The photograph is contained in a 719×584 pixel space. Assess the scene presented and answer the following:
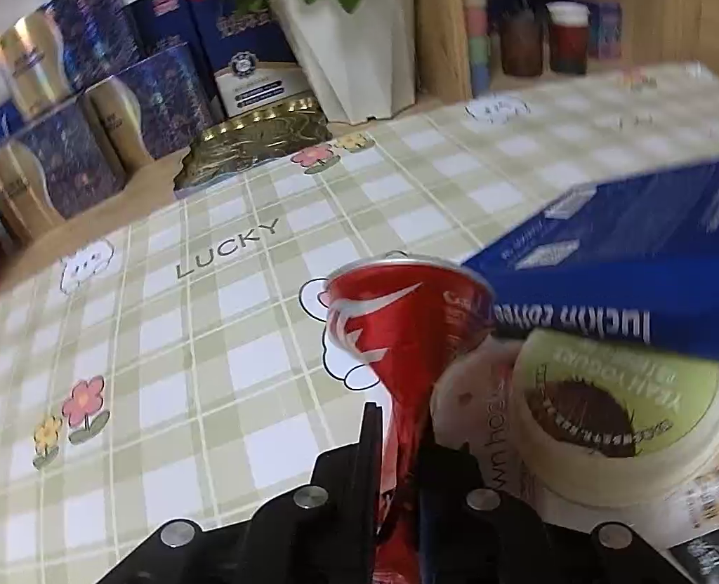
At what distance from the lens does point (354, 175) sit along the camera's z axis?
0.370 metres

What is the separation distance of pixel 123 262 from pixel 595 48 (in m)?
0.796

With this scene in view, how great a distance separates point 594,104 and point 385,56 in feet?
0.822

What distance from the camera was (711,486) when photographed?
0.308ft

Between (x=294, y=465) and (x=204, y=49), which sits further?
(x=204, y=49)

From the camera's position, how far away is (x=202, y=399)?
0.230 metres

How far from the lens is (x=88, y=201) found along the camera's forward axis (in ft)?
1.833

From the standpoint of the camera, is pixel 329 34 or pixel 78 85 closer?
pixel 329 34

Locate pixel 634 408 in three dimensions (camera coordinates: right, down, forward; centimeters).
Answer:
(8.5, 3.6, 11.1)

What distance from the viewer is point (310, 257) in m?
0.299

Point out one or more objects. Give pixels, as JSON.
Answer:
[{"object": "crushed red soda can", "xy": [408, 342]}]

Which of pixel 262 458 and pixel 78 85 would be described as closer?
pixel 262 458

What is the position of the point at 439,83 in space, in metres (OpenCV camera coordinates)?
(0.102, -0.278, 0.519)

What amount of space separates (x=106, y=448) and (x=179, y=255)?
0.577ft

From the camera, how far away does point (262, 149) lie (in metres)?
0.532

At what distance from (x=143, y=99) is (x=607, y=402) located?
0.673 metres

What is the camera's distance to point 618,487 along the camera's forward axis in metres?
0.098

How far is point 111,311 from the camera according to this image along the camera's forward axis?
1.014 feet
